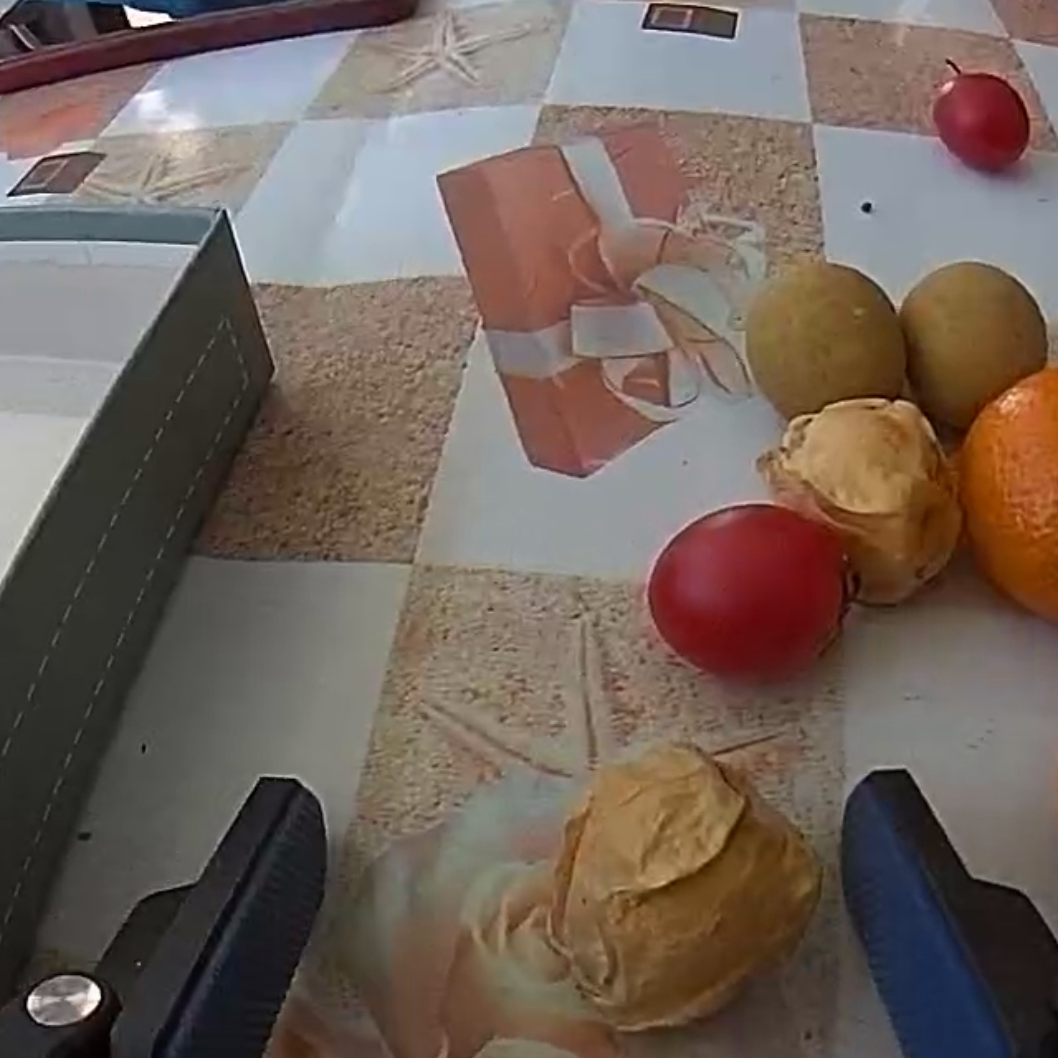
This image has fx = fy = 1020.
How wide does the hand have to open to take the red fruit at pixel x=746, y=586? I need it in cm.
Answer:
2.5 cm
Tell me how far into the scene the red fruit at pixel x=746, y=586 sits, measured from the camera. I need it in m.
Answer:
0.124 m
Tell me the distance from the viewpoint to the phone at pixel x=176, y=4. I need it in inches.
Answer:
10.9 in
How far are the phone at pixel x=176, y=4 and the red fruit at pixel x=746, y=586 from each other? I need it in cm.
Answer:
27.8 cm
